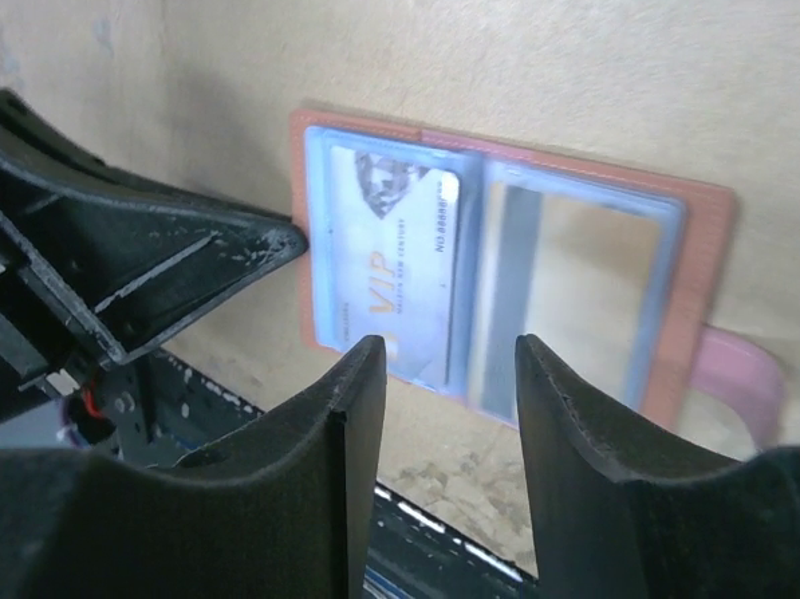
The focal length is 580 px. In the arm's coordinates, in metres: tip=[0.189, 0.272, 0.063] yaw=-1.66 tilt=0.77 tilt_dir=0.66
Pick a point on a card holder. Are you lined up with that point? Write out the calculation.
Card holder: at (485, 240)
Going straight down, the gripper lands at: (544, 282)
Error right in the image ≈ -0.022 m
Error up in the image ≈ 0.011 m
Image right, in the arm's axes = (cos(yaw), sin(yaw)) = (cos(-1.66), sin(-1.66)) = (-0.089, -0.996)
Image up, in the arm's axes = (-sin(yaw), cos(yaw)) = (0.996, -0.089)
Move = error right · image right + error up · image up = -0.022 · (-0.089, -0.996) + 0.011 · (0.996, -0.089) = (0.013, 0.021) m
New position = tip + move = (0.189, 0.272) + (0.013, 0.021) = (0.202, 0.293) m
Distance to move = √(0.013² + 0.021²) = 0.025 m
Lined up (within 0.02 m)? 0.025 ≥ 0.02, so no
